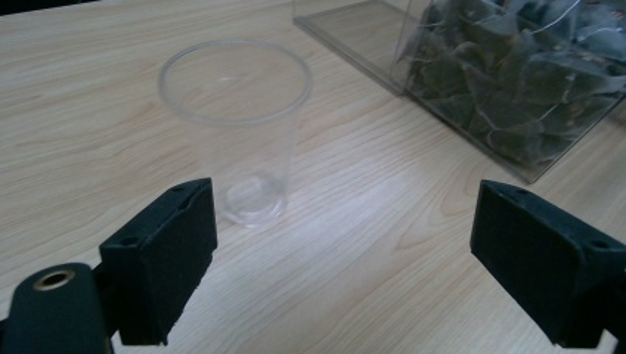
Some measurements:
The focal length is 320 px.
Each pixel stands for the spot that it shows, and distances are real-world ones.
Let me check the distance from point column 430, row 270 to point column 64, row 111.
Between point column 430, row 270 and point column 64, row 111, the distance is 12.0 inches.
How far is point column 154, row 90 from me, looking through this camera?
The z-distance from the camera to point column 154, row 90 is 11.3 inches.
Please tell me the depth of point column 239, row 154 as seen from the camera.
Point column 239, row 154 is at a depth of 5.8 inches.
